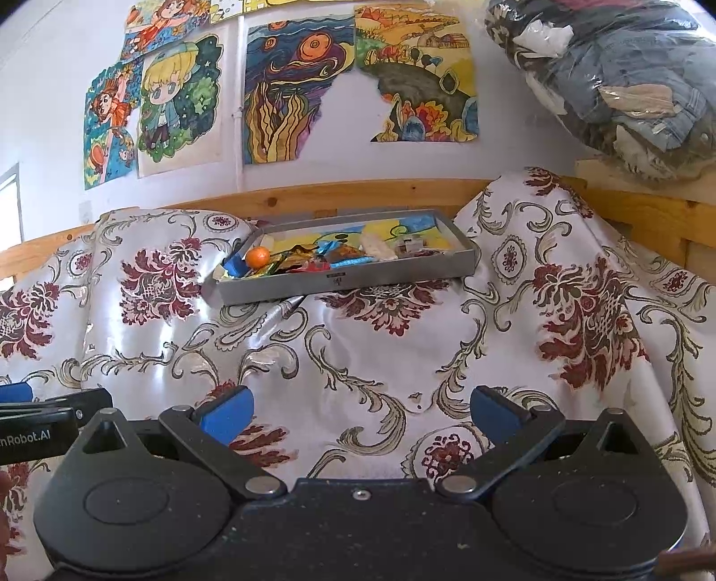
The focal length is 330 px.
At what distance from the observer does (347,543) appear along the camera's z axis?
0.042 m

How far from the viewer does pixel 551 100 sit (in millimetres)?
454

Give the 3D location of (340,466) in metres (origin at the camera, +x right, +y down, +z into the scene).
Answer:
(-0.015, 0.111, 0.214)

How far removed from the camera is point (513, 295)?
37.9 cm

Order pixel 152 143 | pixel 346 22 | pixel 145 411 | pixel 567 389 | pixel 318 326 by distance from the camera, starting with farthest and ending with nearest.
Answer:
pixel 152 143 > pixel 346 22 > pixel 318 326 > pixel 145 411 > pixel 567 389

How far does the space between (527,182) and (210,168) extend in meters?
0.673

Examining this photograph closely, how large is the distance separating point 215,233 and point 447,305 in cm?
41.1

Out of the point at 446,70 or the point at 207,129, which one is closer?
the point at 446,70

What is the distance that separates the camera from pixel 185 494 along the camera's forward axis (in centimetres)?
4.7

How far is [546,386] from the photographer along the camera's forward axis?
0.229 m

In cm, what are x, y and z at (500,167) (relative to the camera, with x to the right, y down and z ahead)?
(31.0, -31.4, 66.0)

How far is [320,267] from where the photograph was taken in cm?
41.6

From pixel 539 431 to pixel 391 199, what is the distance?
24.11 inches

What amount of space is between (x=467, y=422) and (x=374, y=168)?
59.6 cm

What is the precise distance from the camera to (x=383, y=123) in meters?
0.645

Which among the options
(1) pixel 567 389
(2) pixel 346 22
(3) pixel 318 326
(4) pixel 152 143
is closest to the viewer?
(1) pixel 567 389

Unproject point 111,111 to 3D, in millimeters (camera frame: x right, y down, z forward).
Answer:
(-715, -557, 624)

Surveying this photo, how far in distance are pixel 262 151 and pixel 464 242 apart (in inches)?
19.59

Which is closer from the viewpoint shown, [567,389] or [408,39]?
[567,389]

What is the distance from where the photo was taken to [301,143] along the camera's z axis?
0.666 m

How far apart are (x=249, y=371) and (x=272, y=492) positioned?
295mm

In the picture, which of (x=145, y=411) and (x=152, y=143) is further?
(x=152, y=143)

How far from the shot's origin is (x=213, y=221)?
561 millimetres
